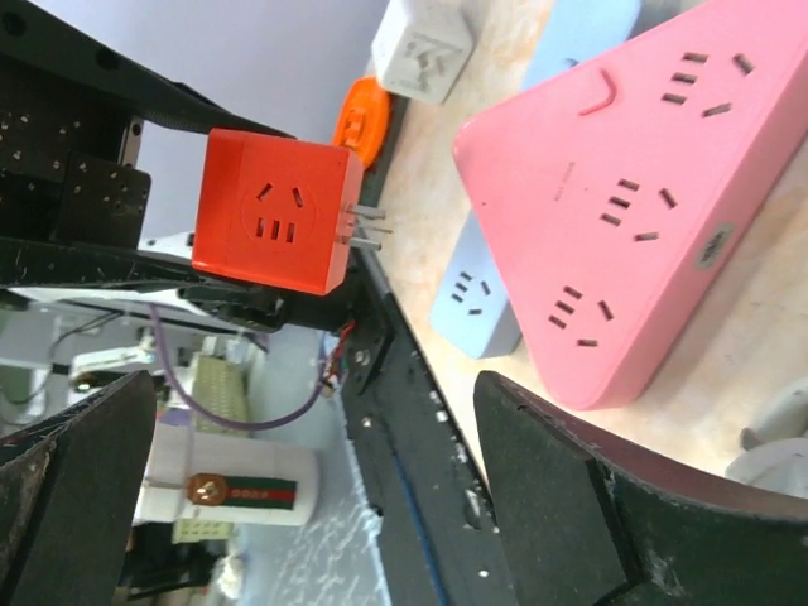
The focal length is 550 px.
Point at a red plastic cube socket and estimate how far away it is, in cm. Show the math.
Position in the image: (280, 186)
Opposite edges: (199, 198), (353, 225)
Apparent span = √((353 - 199)² + (225 - 198)²) = 156 px
True span ≈ 6.4 cm
Depth = focal length · true span / apparent span = 550 · 6.4 / 156 = 22.6 cm
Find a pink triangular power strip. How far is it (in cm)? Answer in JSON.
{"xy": [623, 164], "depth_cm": 18.8}
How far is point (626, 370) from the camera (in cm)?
19.2
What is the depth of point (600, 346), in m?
0.193
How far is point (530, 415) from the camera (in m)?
0.110
